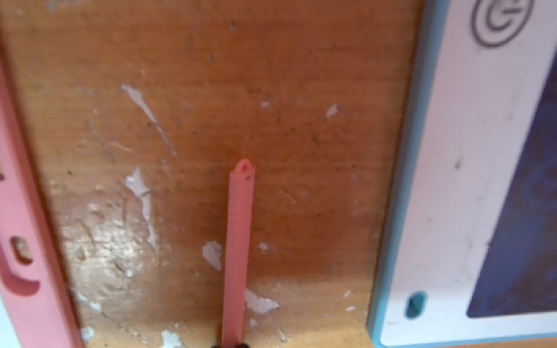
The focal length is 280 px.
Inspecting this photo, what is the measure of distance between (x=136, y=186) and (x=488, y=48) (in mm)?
89

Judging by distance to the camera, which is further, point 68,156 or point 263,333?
point 263,333

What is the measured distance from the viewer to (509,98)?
0.08 meters

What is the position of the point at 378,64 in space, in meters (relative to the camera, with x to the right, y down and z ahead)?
(0.023, -0.024, 0.075)

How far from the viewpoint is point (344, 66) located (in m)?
0.07

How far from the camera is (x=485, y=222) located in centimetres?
9.2

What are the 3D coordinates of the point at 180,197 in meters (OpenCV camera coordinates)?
(-0.027, 0.006, 0.074)

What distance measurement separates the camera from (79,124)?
0.06 meters

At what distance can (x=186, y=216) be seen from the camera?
76 mm

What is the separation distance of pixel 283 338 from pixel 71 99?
9.3cm

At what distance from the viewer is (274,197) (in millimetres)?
80

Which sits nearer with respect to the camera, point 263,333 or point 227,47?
point 227,47

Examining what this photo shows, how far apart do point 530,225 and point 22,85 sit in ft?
0.46

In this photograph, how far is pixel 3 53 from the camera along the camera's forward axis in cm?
5.7

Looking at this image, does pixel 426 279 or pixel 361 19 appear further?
pixel 426 279

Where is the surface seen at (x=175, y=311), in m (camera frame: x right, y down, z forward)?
(-0.034, 0.042, 0.085)

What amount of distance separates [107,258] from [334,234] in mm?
68

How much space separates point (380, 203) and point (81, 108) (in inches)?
3.25

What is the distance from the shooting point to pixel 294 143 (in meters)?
0.08

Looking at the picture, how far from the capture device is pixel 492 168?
0.09 m

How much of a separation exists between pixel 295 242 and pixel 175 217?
36mm
